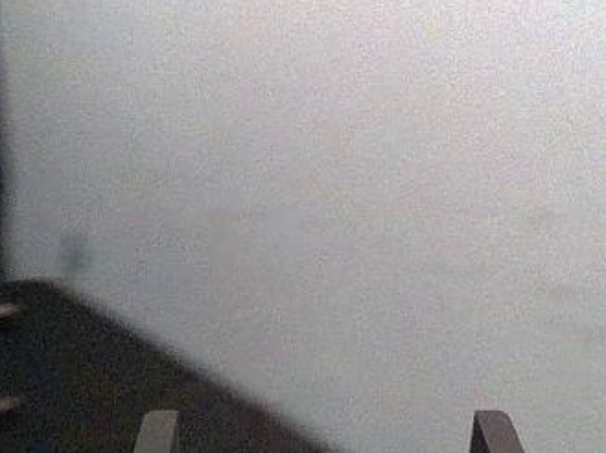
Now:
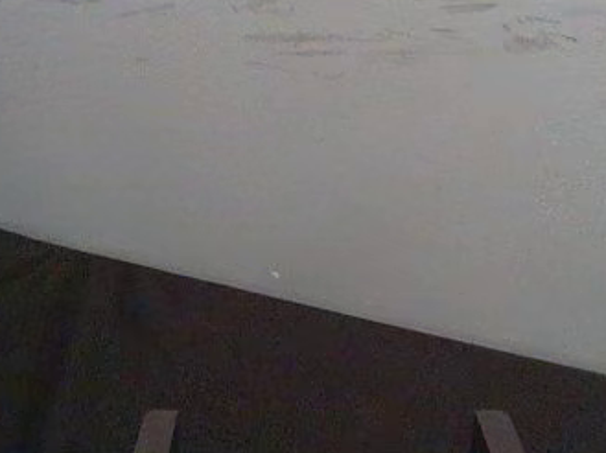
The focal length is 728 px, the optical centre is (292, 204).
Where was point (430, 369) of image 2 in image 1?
out of view
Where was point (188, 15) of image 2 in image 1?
[489, 285]
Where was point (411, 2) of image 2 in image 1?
out of view
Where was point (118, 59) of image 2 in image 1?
[415, 304]
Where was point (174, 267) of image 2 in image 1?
out of view
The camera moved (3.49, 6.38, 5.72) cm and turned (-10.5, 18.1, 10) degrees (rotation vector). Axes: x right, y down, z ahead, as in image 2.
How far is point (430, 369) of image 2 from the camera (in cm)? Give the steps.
Same point in image 1: out of view, so can't triangulate
Depth by eye ≈ 36.9 cm
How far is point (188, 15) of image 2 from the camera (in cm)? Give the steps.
Same point in image 1: (489, 285)
Lens distortion: small
With the camera's turn undone = (489, 285) rotated by (10.5, -18.1, -10) degrees = (254, 136)
Parallax in y = 136 − 15 = 121 px
Pixels from centre = 136 − 204 = -68 px
Depth = (focal length × move down − pixels from centre × move ahead) ÷ parallax = (728 × 6.38 − (-68) × 5.72) ÷ 121 = (4644.64 − (-388.96)) ÷ 121 = 5033.6 ÷ 121 = 41.6 cm
